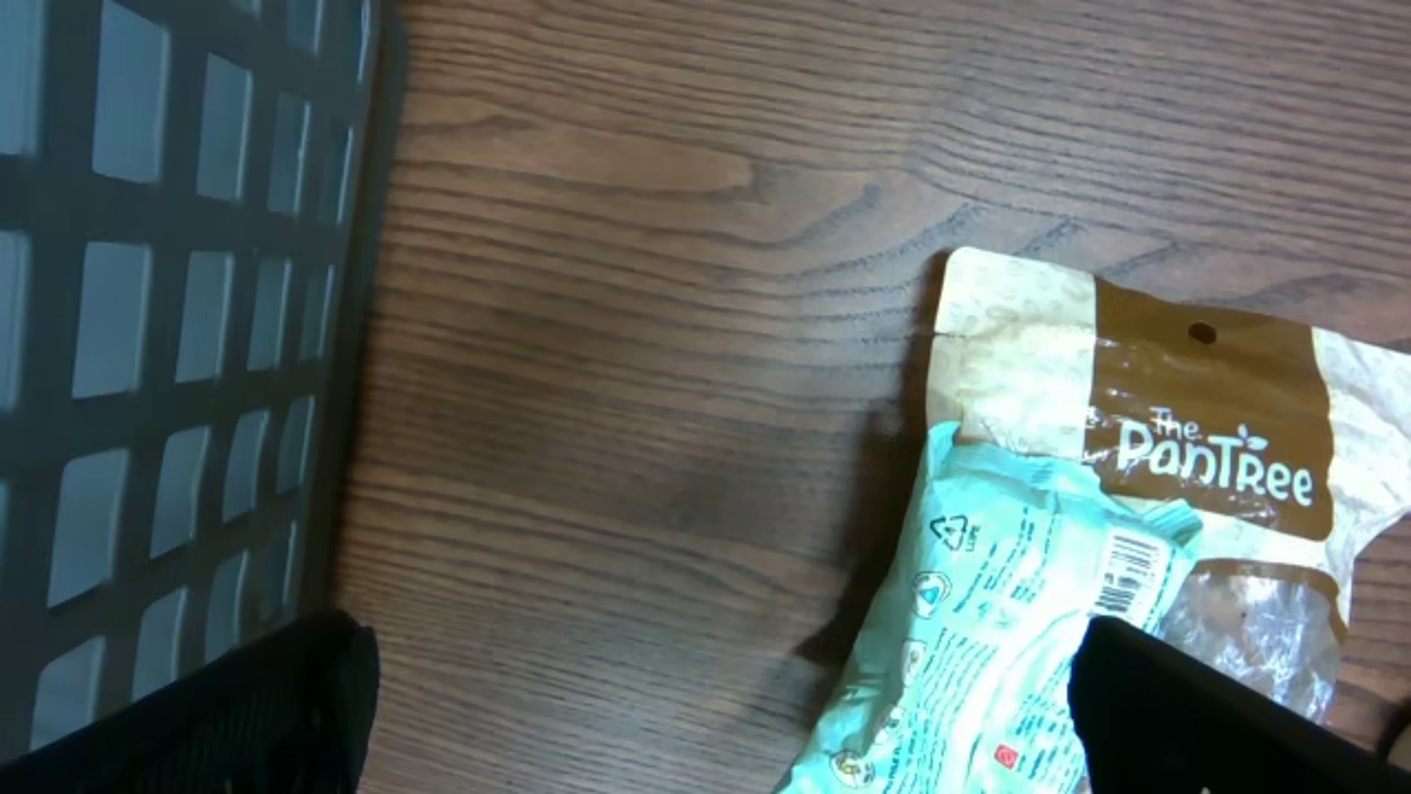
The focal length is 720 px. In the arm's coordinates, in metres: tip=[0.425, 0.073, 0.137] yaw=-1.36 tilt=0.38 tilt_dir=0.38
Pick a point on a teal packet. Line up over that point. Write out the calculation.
Teal packet: pixel (1026, 554)
Where the gripper would land: (734, 464)
Offset right in the image ≈ 0.075 m
Offset up in the image ≈ -0.012 m
Image right, in the arm's axes = (cos(yaw), sin(yaw)) = (cos(-1.36), sin(-1.36)) = (0.209, -0.978)
Image up, in the arm's axes = (-sin(yaw), cos(yaw)) = (0.978, 0.209)
Move = offset right · image right + offset up · image up = 0.075 · (0.209, -0.978) + (-0.012) · (0.978, 0.209) = (0.004, -0.076) m
New position = tip + move = (0.425, 0.073) + (0.004, -0.076) = (0.429, -0.003) m
Length of the move = √(0.004² + (-0.076)²) = 0.076 m
Already lined up (within 0.02 m)? 0.076 ≥ 0.02, so no
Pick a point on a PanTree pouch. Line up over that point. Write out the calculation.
PanTree pouch: pixel (1226, 409)
Where the gripper would land: (734, 464)
Offset right in the image ≈ 0.136 m
Offset up in the image ≈ 0.024 m
Image right, in the arm's axes = (cos(yaw), sin(yaw)) = (cos(-1.36), sin(-1.36)) = (0.209, -0.978)
Image up, in the arm's axes = (-sin(yaw), cos(yaw)) = (0.978, 0.209)
Move = offset right · image right + offset up · image up = 0.136 · (0.209, -0.978) + 0.024 · (0.978, 0.209) = (0.052, -0.128) m
New position = tip + move = (0.425, 0.073) + (0.052, -0.128) = (0.477, -0.055) m
Length of the move = √(0.052² + (-0.128)²) = 0.138 m
Already lined up (within 0.02 m)? 0.138 ≥ 0.02, so no
